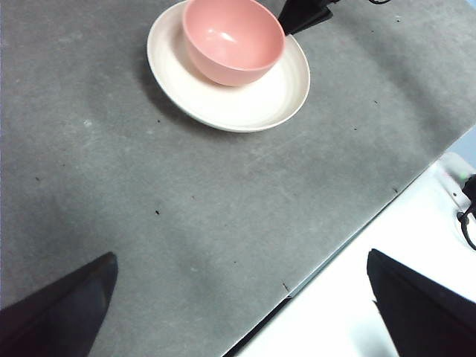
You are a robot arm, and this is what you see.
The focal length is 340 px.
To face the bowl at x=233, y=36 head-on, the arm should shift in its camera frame up.
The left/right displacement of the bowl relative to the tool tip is 1.5 centimetres to the left.
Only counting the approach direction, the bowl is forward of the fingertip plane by 40.4 centimetres.
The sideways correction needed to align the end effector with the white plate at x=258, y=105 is 1.9 centimetres to the right.
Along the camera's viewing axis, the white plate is 46.4 centimetres out.
